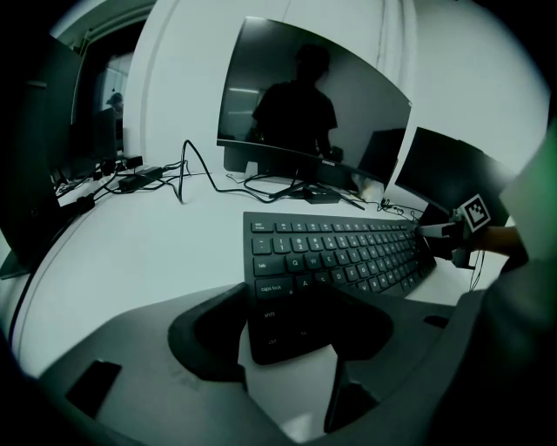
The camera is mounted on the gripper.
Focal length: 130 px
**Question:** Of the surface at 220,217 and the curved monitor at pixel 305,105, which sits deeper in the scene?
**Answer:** the curved monitor at pixel 305,105

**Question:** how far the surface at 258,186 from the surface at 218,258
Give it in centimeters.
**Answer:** 26.6cm

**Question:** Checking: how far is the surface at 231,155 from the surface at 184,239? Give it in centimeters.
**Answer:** 32.7cm

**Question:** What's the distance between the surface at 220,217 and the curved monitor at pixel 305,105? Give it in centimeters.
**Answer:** 33.1cm

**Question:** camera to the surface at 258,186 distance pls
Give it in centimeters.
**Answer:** 36.7cm

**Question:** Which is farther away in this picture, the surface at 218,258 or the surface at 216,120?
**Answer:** the surface at 216,120

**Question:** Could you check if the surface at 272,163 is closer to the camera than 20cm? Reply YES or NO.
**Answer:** NO

